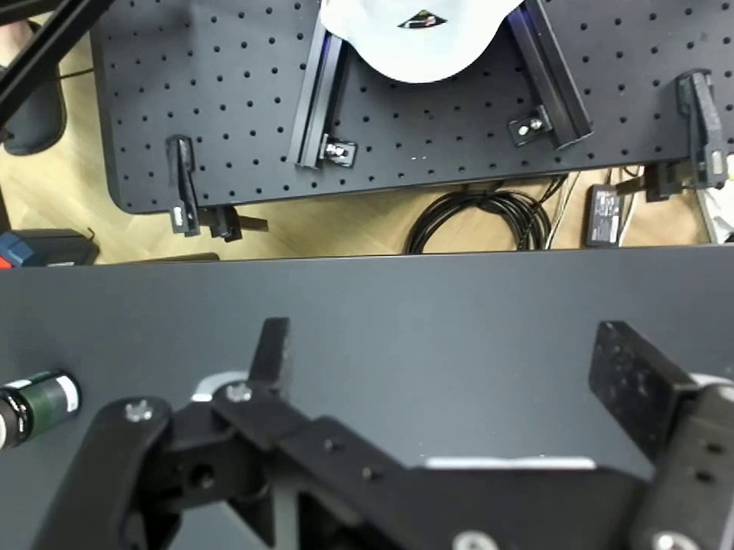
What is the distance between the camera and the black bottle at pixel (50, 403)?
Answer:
Somewhere near 600 mm.
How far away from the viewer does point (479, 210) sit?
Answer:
1344 mm, roughly.
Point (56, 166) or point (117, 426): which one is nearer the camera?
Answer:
Going with point (117, 426).
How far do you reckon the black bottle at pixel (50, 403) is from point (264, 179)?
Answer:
Roughly 341 mm in a straight line.
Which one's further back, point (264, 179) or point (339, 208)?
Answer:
Point (339, 208) is farther.
